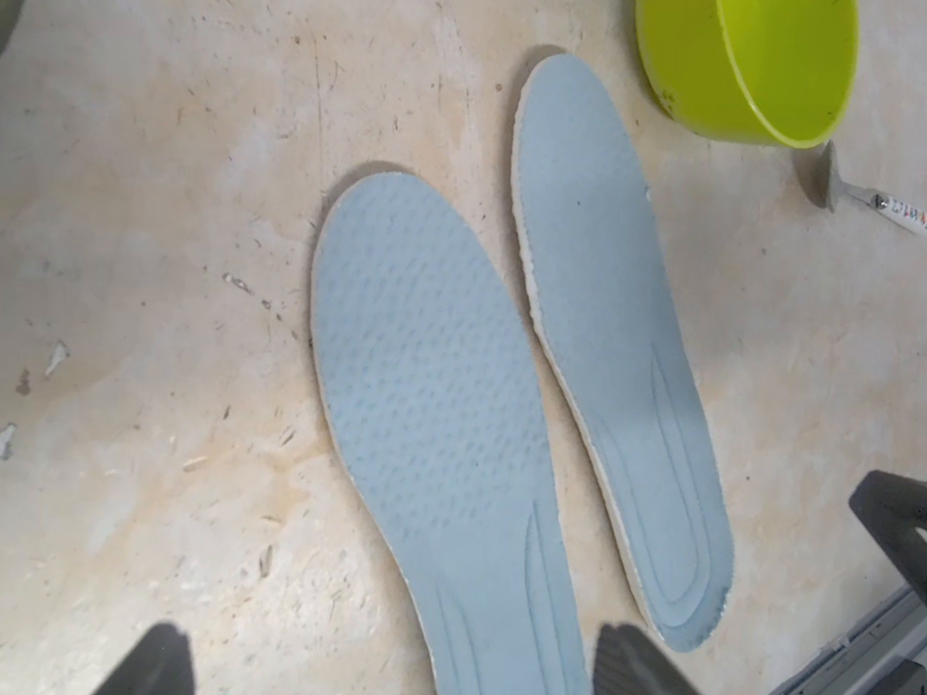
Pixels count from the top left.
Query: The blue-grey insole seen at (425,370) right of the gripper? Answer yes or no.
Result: Yes
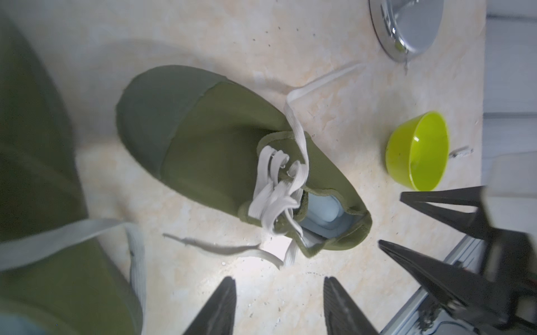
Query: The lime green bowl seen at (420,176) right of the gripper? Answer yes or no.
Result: Yes
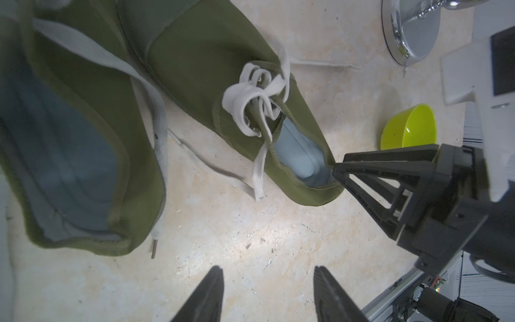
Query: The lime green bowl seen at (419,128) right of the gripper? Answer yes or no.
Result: Yes
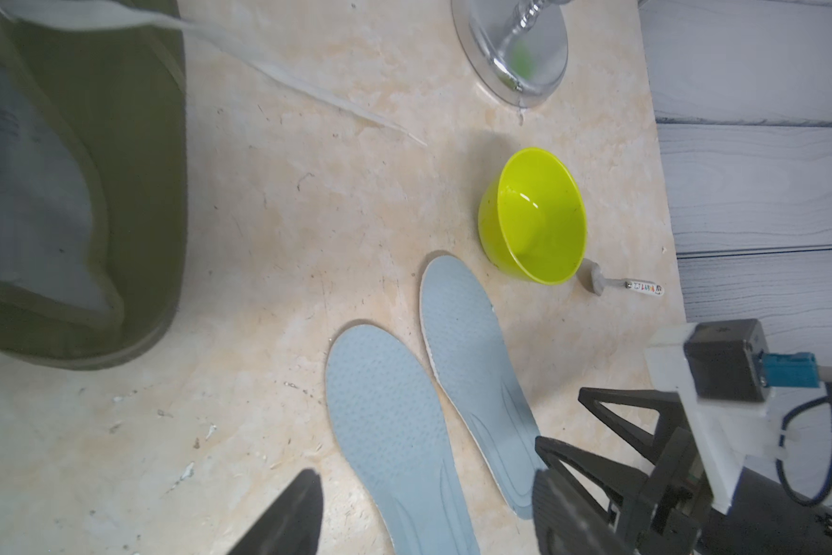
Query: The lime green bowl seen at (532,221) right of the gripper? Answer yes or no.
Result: Yes
